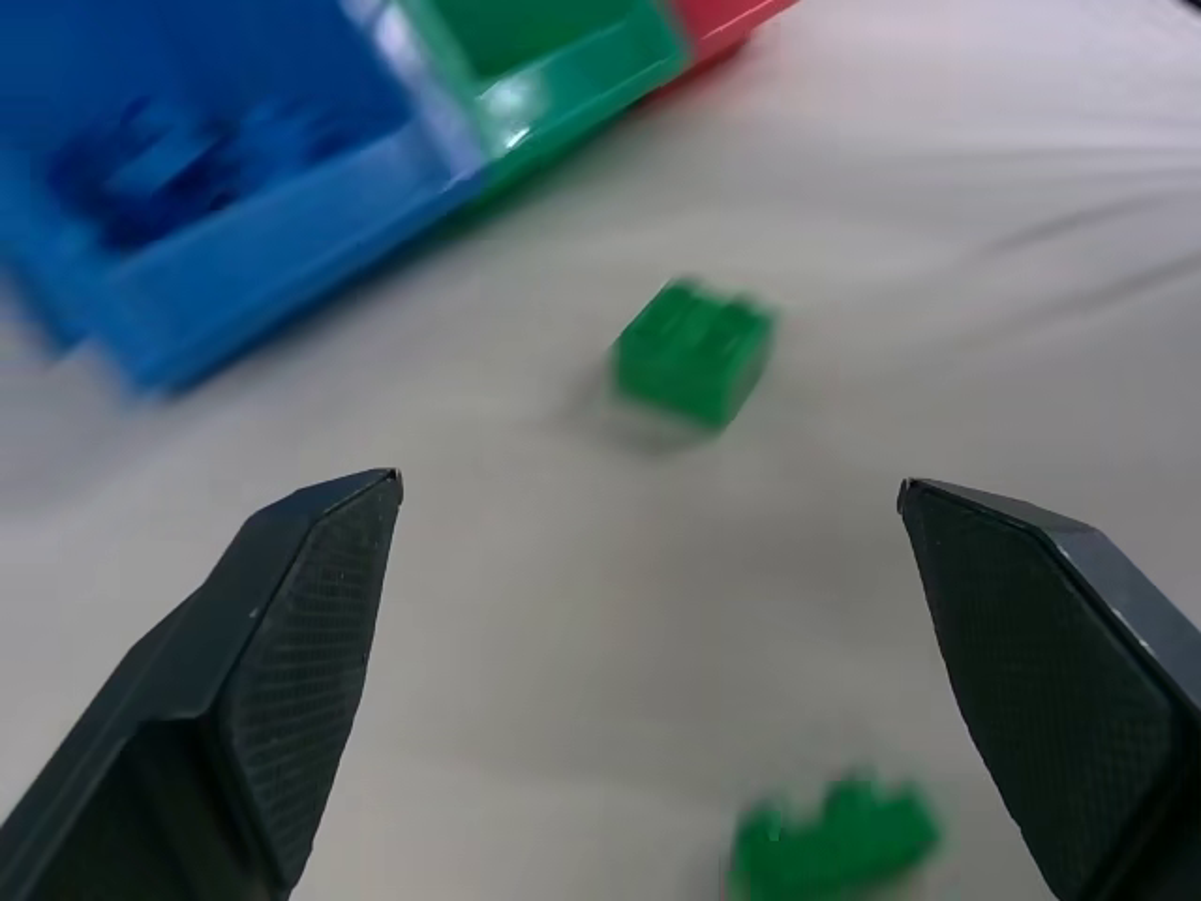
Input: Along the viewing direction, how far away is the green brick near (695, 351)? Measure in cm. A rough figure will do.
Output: Approx. 19 centimeters.
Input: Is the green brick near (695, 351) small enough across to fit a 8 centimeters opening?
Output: Yes.
